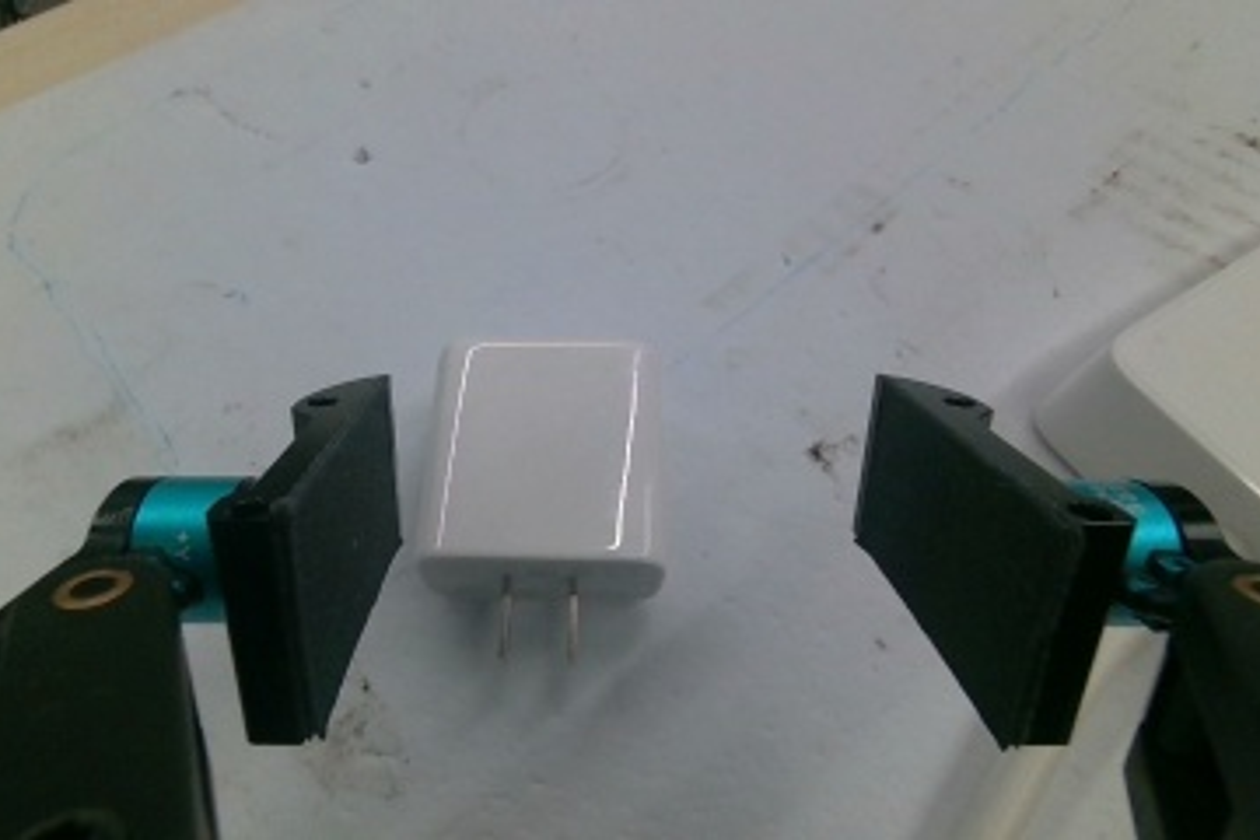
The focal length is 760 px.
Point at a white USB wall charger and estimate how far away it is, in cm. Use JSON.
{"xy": [544, 470], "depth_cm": 14.6}
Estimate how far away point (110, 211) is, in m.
0.218
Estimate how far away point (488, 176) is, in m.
0.223
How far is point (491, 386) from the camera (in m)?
0.155
